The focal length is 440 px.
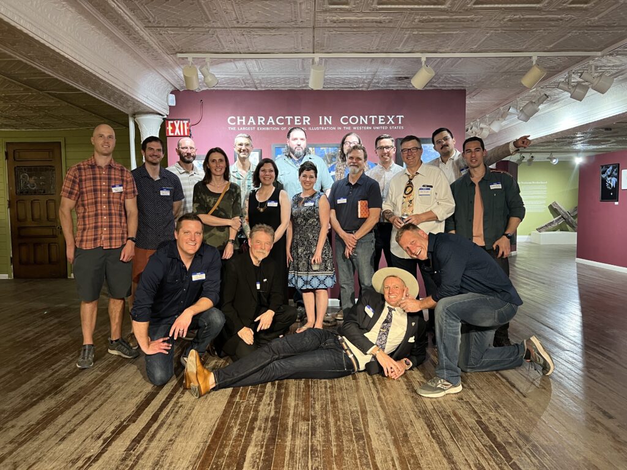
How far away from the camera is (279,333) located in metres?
3.36

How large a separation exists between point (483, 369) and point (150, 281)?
7.62 feet

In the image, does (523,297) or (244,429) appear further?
(523,297)

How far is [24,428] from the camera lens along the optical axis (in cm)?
235

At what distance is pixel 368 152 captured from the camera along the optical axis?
5.50m

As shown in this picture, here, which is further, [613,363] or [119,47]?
[119,47]

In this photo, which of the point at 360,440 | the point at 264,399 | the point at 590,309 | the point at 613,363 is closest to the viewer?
the point at 360,440

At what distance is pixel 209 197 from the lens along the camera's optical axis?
377 centimetres

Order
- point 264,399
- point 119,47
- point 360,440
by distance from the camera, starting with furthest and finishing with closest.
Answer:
1. point 119,47
2. point 264,399
3. point 360,440

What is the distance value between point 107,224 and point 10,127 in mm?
5659

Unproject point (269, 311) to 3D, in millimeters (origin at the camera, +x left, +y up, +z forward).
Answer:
(321, -555, 3186)

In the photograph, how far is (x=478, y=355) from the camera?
3.02 m

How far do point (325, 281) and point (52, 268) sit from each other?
6.18 meters

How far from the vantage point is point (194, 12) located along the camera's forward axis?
137 inches

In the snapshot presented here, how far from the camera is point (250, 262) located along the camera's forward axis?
10.6 feet

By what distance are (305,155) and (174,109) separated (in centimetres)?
180

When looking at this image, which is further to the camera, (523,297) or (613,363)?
(523,297)

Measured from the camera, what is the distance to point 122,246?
11.1 ft

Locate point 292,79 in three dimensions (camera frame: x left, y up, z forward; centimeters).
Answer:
(25, 182, 517)

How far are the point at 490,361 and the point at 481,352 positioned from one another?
0.11m

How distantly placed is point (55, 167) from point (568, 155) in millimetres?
14818

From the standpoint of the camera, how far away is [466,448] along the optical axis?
2129 millimetres

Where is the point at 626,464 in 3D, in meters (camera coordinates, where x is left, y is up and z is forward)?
(-1.42, -1.04, 2.00)
